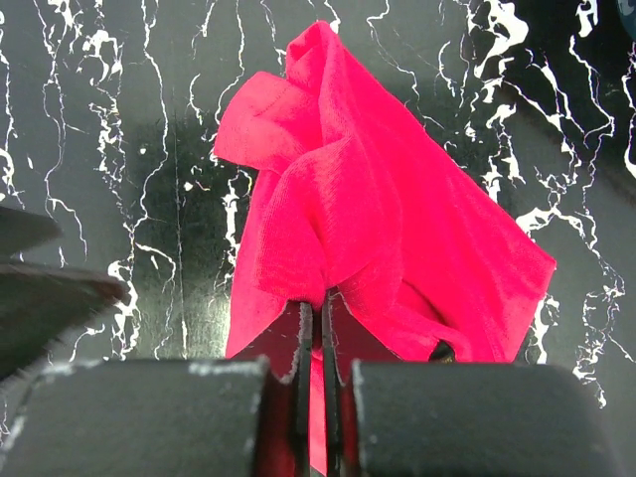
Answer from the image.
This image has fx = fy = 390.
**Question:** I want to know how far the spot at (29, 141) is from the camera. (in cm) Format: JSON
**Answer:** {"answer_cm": 32.3}

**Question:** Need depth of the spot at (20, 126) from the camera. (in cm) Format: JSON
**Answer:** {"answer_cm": 32.4}

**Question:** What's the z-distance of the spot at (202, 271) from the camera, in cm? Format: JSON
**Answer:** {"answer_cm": 29.8}

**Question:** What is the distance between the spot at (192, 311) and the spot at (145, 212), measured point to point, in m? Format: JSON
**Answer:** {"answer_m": 0.087}

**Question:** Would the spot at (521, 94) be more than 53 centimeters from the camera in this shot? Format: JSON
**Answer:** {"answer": false}

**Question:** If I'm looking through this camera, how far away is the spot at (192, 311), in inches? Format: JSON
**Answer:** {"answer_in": 11.7}

